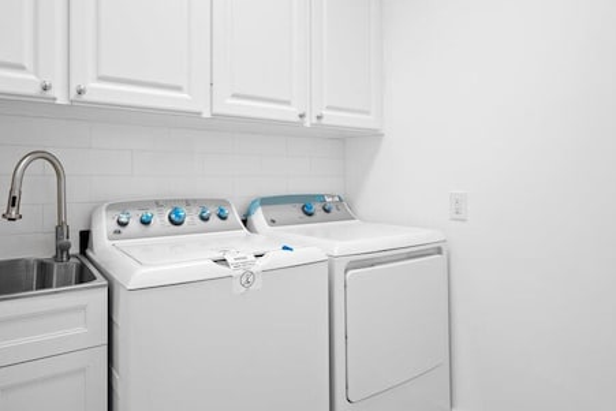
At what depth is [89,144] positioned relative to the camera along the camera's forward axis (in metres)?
1.53

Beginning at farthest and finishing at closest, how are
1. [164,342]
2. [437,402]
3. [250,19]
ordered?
[437,402], [250,19], [164,342]

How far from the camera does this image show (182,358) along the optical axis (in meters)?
1.11

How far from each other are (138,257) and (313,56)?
3.88ft

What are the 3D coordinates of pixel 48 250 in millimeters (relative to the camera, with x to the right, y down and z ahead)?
(-1022, 178, 1462)

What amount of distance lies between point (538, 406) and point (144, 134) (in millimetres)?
1917

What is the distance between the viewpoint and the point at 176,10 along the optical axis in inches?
53.9

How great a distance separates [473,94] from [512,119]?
207 mm

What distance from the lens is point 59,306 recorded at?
104 cm

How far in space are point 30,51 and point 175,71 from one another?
46 cm

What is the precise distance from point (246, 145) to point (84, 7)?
99 centimetres

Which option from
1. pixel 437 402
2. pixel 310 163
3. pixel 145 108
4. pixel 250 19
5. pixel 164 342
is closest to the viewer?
pixel 164 342

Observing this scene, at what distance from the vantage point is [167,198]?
1.73 meters

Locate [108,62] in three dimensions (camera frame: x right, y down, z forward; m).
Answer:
(-0.67, -0.48, 1.23)

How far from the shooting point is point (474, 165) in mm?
1799

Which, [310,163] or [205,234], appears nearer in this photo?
[205,234]

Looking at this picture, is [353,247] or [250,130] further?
[250,130]

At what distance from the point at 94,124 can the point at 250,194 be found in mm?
814

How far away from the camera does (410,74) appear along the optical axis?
2.00 m

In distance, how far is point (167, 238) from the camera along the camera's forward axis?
5.12 ft

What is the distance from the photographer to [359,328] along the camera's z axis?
4.98 ft

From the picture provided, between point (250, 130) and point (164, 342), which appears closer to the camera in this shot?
point (164, 342)

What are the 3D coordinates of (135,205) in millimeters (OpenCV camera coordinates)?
(-705, 0, 1546)
